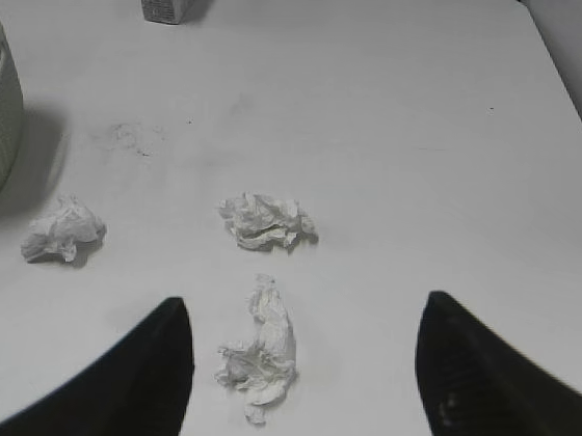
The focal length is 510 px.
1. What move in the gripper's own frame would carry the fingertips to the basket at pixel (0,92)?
20.6 cm to the left, 1.3 cm up, 26.7 cm forward
